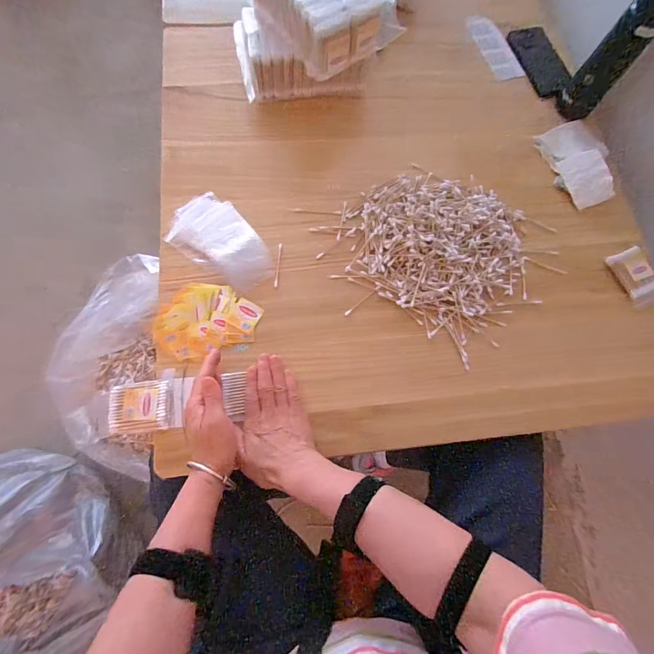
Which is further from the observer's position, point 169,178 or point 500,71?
point 500,71

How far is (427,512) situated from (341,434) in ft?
0.487

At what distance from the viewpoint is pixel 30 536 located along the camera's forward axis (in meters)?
0.688

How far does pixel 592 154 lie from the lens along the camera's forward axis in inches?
20.92

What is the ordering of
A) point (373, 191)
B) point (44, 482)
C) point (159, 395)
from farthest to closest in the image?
1. point (44, 482)
2. point (373, 191)
3. point (159, 395)

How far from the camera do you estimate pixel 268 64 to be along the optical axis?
1.755ft

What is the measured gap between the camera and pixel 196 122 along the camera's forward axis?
583 mm

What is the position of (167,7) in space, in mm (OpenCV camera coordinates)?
(-299, -600, 664)

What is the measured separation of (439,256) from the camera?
19.74 inches

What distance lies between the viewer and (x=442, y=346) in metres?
0.482

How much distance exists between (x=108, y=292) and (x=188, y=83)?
0.462m

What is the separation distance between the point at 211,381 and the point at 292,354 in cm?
11.7

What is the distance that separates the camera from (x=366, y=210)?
52.1 cm

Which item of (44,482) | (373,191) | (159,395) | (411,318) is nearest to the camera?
(159,395)

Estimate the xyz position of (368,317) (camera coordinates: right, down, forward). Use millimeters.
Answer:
(58, -13, 496)

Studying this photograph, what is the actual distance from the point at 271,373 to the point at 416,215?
0.300 m

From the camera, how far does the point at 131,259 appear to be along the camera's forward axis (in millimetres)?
814

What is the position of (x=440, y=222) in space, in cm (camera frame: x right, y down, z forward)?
(16.2, -14.9, 50.7)

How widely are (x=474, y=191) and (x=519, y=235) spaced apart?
0.097 meters

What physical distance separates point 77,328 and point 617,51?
1.079m

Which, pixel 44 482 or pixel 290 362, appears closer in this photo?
pixel 290 362

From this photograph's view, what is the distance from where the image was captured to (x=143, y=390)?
0.446 meters

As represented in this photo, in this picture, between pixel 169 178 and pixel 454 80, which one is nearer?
pixel 169 178
